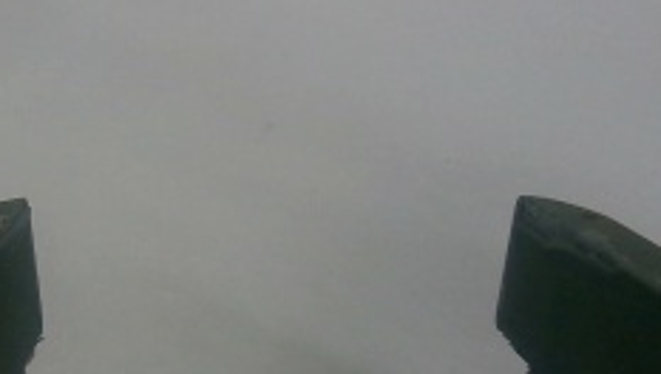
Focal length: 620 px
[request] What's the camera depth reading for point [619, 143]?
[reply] about 18.1 cm
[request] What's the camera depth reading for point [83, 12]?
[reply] about 20.0 cm
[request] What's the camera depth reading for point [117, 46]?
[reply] about 19.2 cm
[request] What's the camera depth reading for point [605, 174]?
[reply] about 17.5 cm
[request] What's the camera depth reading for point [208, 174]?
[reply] about 16.5 cm
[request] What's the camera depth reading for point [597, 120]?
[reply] about 18.6 cm
